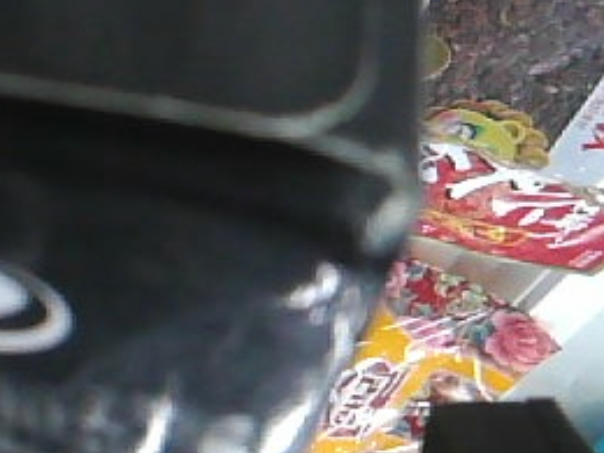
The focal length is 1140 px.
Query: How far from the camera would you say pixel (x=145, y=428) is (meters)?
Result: It's about 0.071 m away.
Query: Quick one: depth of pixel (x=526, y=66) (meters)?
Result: Around 0.390 m.
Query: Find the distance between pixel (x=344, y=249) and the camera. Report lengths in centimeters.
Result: Looks like 5.5 cm.
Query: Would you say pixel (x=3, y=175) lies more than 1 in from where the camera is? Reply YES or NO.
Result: YES.
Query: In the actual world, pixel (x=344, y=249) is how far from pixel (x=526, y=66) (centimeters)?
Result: ~34.7 cm
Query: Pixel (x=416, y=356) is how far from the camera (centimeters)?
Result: Looks like 69.0 cm.
